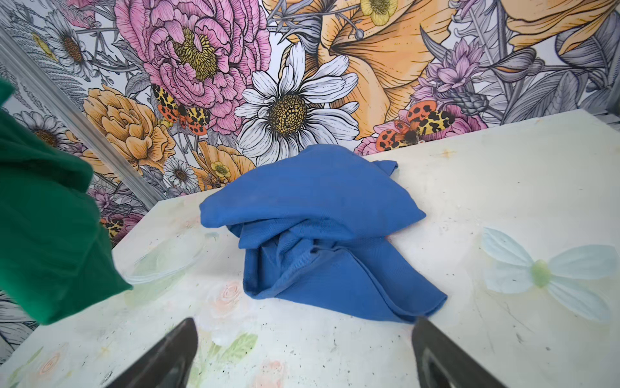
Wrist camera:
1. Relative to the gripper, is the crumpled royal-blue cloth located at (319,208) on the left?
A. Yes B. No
B
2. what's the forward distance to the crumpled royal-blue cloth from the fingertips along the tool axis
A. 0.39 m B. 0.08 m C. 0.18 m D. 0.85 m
C
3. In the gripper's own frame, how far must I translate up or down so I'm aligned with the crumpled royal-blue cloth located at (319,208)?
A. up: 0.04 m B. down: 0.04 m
B
